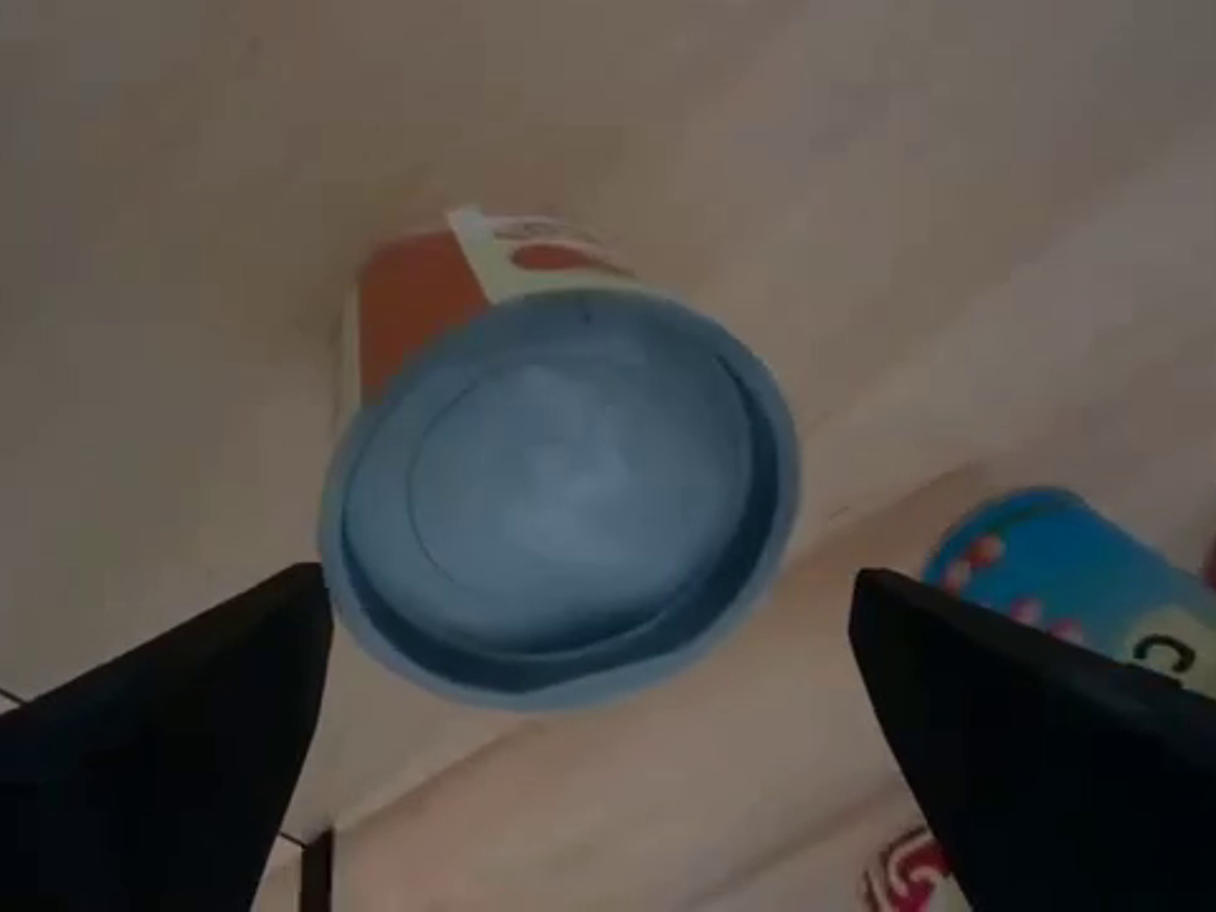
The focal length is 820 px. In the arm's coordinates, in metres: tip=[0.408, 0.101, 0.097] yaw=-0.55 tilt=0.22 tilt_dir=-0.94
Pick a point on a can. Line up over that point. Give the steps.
Can: pixel (563, 495)
Going straight down, the gripper lands at: (588, 571)
Offset right in the picture ≈ -0.004 m
Offset up in the picture ≈ 0.012 m
Picture right, in the arm's axes = (cos(yaw), sin(yaw)) = (cos(-0.55), sin(-0.55)) = (0.853, -0.523)
Picture up, in the arm's axes = (-sin(yaw), cos(yaw)) = (0.523, 0.853)
Move = offset right · picture right + offset up · picture up = -0.004 · (0.853, -0.523) + 0.012 · (0.523, 0.853) = (0.003, 0.012) m
Target = tip + move = (0.408, 0.101) + (0.003, 0.012) = (0.411, 0.113) m
Length of the move = √(0.003² + 0.012²) = 0.012 m
Already lined up (within 0.02 m)? 0.012 < 0.02, so yes
